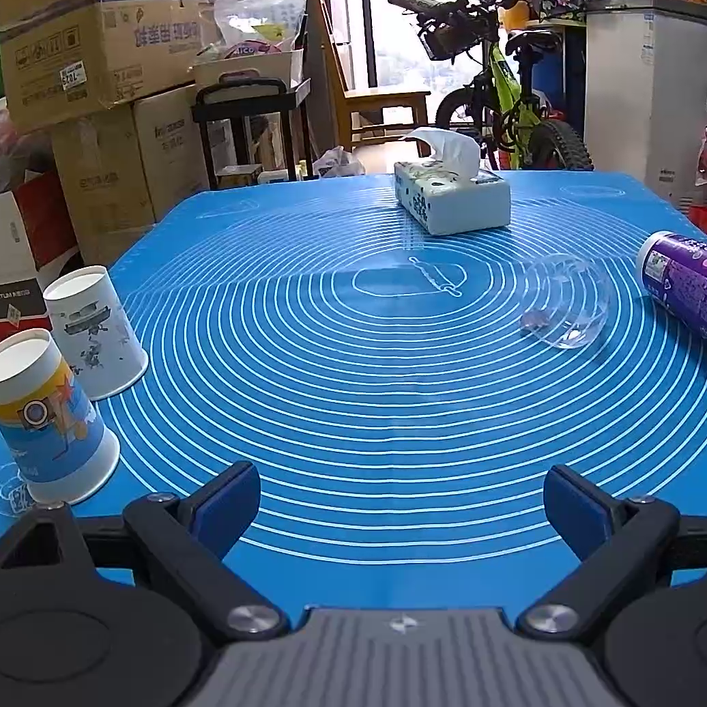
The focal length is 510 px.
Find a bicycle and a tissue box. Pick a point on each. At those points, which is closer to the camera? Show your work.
Bicycle: pixel (504, 132), depth ≈ 117.1 cm
Tissue box: pixel (447, 203), depth ≈ 48.1 cm
Compare the depths: 48.1 < 117.1
Closer to the camera: tissue box
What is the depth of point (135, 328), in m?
0.388
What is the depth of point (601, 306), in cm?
37.5
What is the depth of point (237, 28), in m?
0.799
